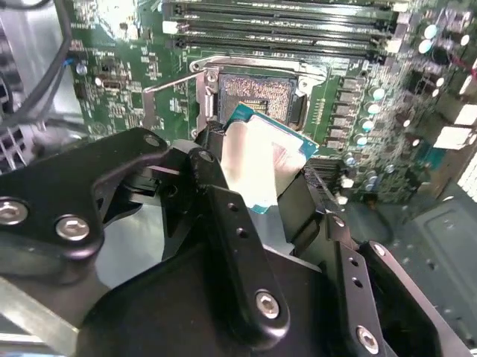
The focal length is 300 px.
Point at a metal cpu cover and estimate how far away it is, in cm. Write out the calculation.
Location: (299, 81)
Endpoints: (196, 93), (311, 92)
Size in pixels = √((311 − 196)² + (93 − 92)²) = 115 px
Actual size ≈ 8.8 cm
Depth = focal length × actual size ÷ size in pixels = 300 × 8.8 ÷ 115 = 23.0 cm
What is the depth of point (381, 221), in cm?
27.1
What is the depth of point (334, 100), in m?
0.233
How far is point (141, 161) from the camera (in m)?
0.096
